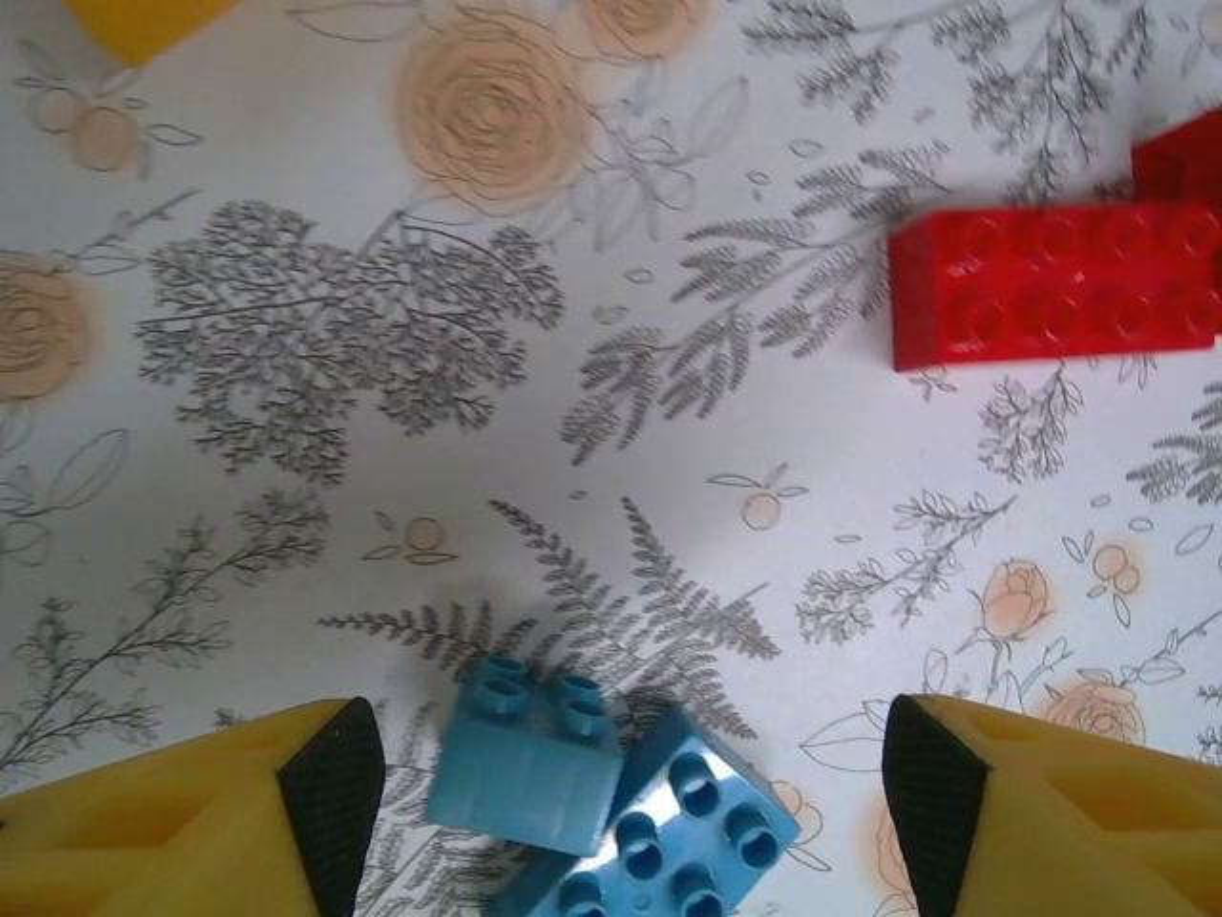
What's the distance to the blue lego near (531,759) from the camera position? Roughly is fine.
13 cm

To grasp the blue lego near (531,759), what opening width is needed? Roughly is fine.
3 cm

